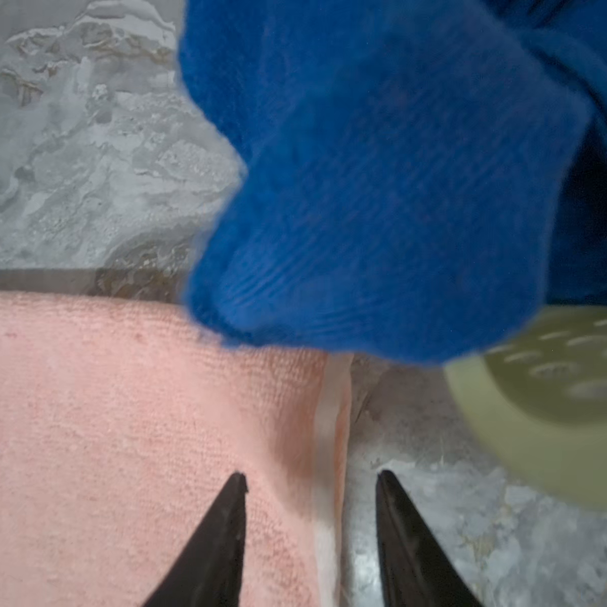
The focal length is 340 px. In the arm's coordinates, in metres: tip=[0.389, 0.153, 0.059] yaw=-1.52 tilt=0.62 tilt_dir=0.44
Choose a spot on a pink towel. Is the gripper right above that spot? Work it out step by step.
Pink towel: at (55, 426)
Spot straight below the gripper: (333, 450)
Gap right in the picture ≈ -0.134 m
Gap up in the picture ≈ 0.001 m
Picture right, in the arm's axes = (cos(yaw), sin(yaw)) = (cos(-1.52), sin(-1.52)) = (0.051, -0.999)
Picture up, in the arm's axes = (-sin(yaw), cos(yaw)) = (0.999, 0.051)
Move = gap right × picture right + gap up × picture up = -0.134 × (0.051, -0.999) + 0.001 × (0.999, 0.051) = (-0.006, 0.134) m
Target = tip + move = (0.389, 0.153) + (-0.006, 0.134) = (0.383, 0.287) m
Distance to move = √((-0.006)² + 0.134²) = 0.134 m
Lined up (within 0.02 m)? 0.134 ≥ 0.02, so no
